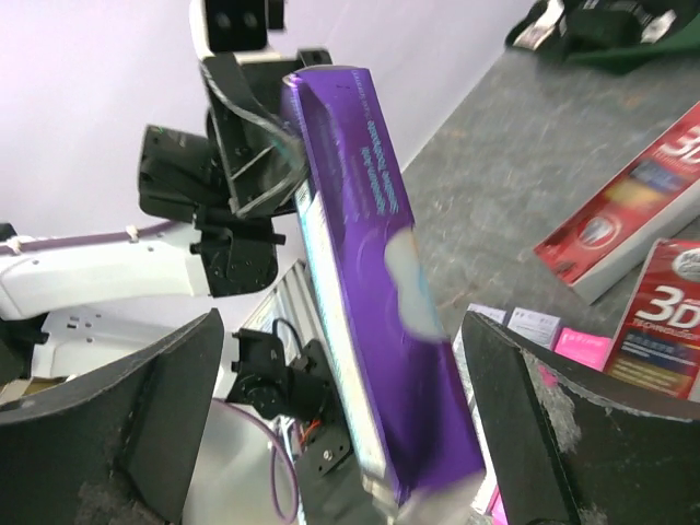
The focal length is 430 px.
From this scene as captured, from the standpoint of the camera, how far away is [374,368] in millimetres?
168

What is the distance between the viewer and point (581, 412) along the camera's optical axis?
2.95 inches

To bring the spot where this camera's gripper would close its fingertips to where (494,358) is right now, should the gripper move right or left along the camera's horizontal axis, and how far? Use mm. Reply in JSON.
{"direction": "right", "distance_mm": 42}

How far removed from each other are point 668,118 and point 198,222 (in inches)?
17.50

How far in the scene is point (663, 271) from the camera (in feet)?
1.013

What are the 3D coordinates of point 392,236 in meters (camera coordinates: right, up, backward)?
(0.019, 0.011, -0.182)

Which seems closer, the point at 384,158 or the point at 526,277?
the point at 384,158

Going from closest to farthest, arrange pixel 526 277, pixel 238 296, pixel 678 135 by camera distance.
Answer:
pixel 678 135, pixel 526 277, pixel 238 296

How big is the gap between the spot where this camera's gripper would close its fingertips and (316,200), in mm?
65

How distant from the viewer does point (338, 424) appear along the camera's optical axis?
0.527 meters

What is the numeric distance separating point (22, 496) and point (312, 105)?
171 millimetres

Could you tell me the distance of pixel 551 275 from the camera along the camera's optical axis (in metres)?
0.417

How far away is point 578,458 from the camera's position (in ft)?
0.250

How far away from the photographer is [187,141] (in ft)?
1.133

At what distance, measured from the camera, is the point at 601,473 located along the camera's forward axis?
6.9cm

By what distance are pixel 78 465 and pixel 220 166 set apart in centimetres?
30.4

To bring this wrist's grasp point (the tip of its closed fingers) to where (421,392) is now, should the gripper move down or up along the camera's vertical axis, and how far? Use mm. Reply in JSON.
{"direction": "down", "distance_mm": 30}

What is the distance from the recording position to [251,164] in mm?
253

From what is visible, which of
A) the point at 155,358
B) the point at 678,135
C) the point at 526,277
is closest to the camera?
the point at 155,358

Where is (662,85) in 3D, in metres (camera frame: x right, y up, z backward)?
(0.313, 0.177, -0.421)

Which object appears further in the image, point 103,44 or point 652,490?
point 103,44

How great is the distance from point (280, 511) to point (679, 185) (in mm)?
553

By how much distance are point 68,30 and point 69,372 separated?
43.3 centimetres

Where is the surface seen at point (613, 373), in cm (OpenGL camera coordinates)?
(18.9, -7.8, -30.2)

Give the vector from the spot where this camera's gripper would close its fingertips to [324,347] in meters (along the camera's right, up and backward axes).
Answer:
(-0.034, -0.104, -0.490)

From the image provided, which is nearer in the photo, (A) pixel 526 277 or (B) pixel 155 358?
(B) pixel 155 358

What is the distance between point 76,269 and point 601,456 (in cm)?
40.3
